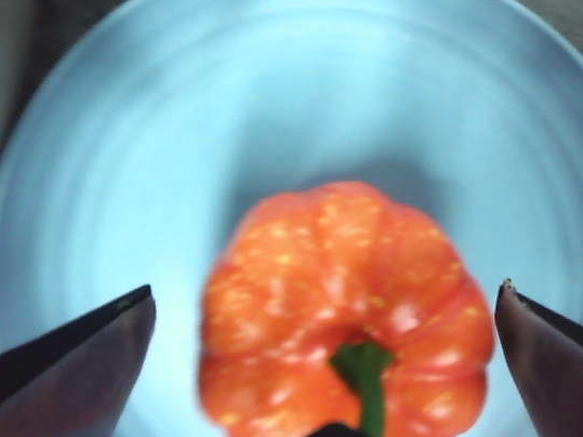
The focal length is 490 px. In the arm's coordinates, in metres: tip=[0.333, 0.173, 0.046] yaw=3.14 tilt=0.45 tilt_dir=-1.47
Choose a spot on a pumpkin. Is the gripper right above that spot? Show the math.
Pumpkin: at (346, 304)
Where the gripper would land: (327, 298)
Gap right in the picture ≈ 0.005 m
Gap up in the picture ≈ 0.002 m
Picture right, in the arm's axes = (cos(yaw), sin(yaw)) = (cos(3.14), sin(3.14)) = (-1.000, 0.002)
Picture up, in the arm's axes = (-sin(yaw), cos(yaw)) = (-0.002, -1.000)
Move = gap right × picture right + gap up × picture up = 0.005 × (-1.000, 0.002) + 0.002 × (-0.002, -1.000) = (-0.005, -0.002) m
New position = tip + move = (0.333, 0.173) + (-0.005, -0.002) = (0.328, 0.171) m
Distance to move = √((-0.005)² + (-0.002)²) = 0.005 m
Lined up (within 0.02 m)? 0.005 < 0.02, so yes
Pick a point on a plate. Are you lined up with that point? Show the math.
Plate: at (299, 88)
Where the gripper would land: (327, 298)
Gap right in the picture ≈ -0.012 m
Gap up in the picture ≈ 0.068 m
Picture right, in the arm's axes = (cos(yaw), sin(yaw)) = (cos(3.14), sin(3.14)) = (-1.000, 0.002)
Picture up, in the arm's axes = (-sin(yaw), cos(yaw)) = (-0.002, -1.000)
Move = gap right × picture right + gap up × picture up = -0.012 × (-1.000, 0.002) + 0.068 × (-0.002, -1.000) = (0.012, -0.068) m
New position = tip + move = (0.333, 0.173) + (0.012, -0.068) = (0.345, 0.105) m
Distance to move = √(0.012² + (-0.068)²) = 0.069 m
Lined up (within 0.02 m)? 0.069 ≥ 0.02, so no
